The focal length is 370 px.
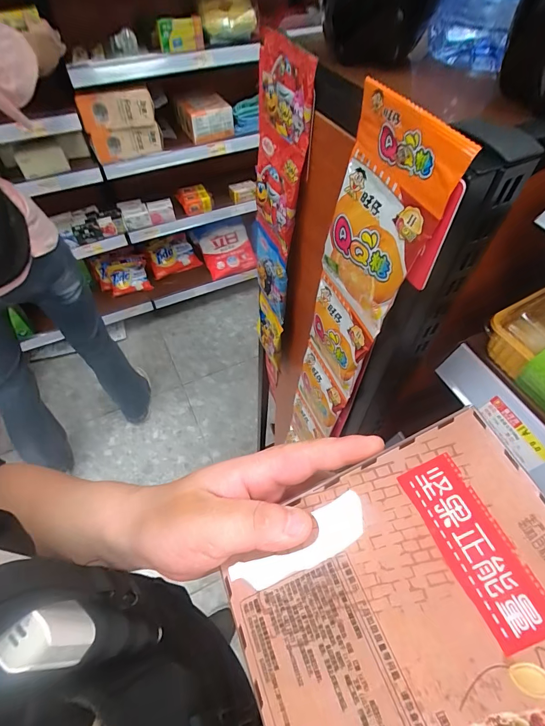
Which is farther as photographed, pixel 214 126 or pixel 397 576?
pixel 214 126

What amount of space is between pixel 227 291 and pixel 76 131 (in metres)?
1.01

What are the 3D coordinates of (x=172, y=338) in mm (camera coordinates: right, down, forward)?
(-535, -129, 1961)

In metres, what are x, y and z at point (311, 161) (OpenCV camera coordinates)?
(0.034, -0.175, 0.316)

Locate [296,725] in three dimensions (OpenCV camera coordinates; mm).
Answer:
(11, 168, 169)

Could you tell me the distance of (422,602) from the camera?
17.3 centimetres

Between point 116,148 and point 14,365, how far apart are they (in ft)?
2.67

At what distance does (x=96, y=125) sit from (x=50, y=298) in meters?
0.63

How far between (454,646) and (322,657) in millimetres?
61

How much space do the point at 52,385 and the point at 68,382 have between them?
0.255 ft

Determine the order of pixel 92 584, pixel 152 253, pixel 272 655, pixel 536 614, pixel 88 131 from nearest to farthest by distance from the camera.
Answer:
1. pixel 536 614
2. pixel 272 655
3. pixel 92 584
4. pixel 88 131
5. pixel 152 253

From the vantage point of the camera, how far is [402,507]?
19.4cm

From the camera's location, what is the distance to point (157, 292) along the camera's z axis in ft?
6.34

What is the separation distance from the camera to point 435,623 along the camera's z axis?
16.9 cm

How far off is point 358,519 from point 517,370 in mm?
216

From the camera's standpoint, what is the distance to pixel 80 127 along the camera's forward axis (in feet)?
3.95

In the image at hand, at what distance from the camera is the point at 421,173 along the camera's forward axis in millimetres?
212

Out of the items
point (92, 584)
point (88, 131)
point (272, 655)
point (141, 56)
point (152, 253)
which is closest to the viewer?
point (272, 655)

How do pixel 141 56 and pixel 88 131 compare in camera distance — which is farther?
pixel 88 131

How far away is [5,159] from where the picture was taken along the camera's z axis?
1232mm

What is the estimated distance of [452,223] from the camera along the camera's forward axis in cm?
21.3

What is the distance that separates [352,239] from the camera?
0.28 meters

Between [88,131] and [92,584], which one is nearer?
[92,584]
